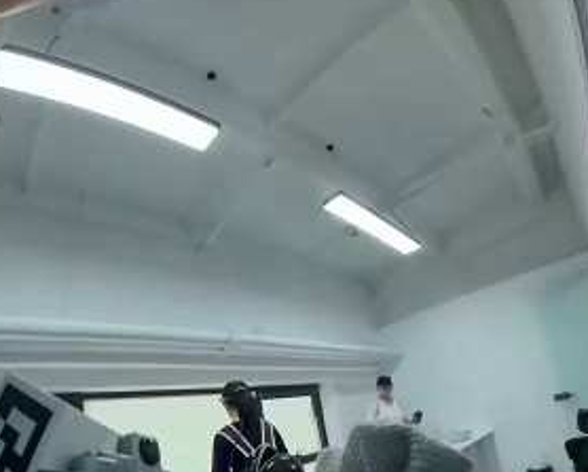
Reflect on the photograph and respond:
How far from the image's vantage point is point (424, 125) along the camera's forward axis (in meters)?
2.726

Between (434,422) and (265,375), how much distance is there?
2102 mm

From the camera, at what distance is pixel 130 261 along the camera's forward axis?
282.9 cm

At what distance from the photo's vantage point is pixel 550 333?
8.260ft

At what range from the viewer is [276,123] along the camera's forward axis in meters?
2.621

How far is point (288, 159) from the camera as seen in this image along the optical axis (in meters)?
2.651

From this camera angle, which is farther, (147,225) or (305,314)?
(305,314)

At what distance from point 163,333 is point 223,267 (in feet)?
3.499

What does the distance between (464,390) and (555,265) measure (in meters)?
1.792

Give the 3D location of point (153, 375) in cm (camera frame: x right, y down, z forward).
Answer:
(-116.4, 99.1, 245.4)

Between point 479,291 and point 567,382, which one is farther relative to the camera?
point 479,291

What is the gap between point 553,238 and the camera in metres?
2.903

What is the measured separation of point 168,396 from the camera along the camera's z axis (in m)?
2.586

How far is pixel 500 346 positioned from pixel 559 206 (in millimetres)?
1786

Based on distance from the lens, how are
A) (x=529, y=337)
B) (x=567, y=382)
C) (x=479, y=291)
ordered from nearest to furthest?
(x=567, y=382) → (x=529, y=337) → (x=479, y=291)

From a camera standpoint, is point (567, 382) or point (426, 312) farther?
point (426, 312)

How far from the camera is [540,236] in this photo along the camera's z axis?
3.023 metres

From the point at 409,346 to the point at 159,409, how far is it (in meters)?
2.913

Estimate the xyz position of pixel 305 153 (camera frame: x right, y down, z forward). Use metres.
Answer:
(0.077, -0.660, 2.785)

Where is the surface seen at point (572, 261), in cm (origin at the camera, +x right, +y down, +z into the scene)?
(284.6, 2.3, 264.7)

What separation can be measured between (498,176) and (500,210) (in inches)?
23.61

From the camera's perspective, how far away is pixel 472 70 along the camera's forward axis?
212.8cm

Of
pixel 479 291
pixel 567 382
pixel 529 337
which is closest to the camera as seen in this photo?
pixel 567 382
